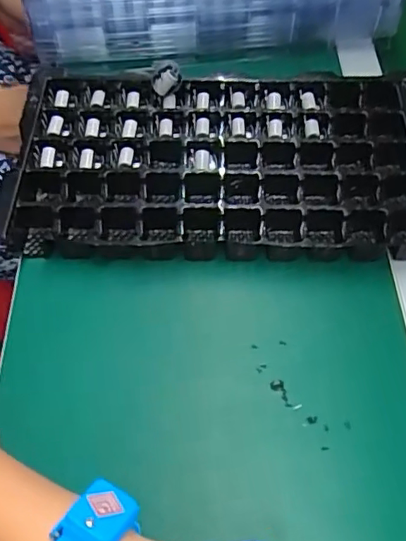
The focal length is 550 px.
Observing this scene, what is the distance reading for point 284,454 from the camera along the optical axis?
1.187 ft

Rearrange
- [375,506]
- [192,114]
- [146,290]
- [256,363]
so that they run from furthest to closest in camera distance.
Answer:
[192,114] > [146,290] > [256,363] > [375,506]

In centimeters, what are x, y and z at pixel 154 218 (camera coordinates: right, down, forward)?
(-4.0, -4.2, 45.1)

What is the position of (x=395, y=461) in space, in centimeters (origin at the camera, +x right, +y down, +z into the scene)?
(12.3, 12.2, 34.6)

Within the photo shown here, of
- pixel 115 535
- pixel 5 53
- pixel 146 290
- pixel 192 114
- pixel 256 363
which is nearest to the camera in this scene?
pixel 115 535

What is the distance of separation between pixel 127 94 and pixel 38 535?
1.264 ft

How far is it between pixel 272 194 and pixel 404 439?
0.222 m

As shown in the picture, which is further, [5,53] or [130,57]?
[5,53]

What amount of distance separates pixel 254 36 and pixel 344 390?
1.259ft

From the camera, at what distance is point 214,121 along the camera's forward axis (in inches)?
19.85

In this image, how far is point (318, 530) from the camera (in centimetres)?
34.1

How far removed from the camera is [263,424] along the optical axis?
0.374m

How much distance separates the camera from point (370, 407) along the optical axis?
0.369 meters

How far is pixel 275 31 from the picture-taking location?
0.573m

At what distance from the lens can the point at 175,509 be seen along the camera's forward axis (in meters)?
0.359

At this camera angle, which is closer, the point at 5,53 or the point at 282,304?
the point at 282,304

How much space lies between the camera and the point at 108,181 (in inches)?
18.40

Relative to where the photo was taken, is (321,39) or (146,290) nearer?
(146,290)

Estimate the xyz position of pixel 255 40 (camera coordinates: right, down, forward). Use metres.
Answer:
(0.055, -0.239, 0.580)

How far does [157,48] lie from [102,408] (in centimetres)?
36.2

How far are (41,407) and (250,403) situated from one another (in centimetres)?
15.3

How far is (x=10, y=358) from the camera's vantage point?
423mm

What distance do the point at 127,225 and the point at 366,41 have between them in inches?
13.27
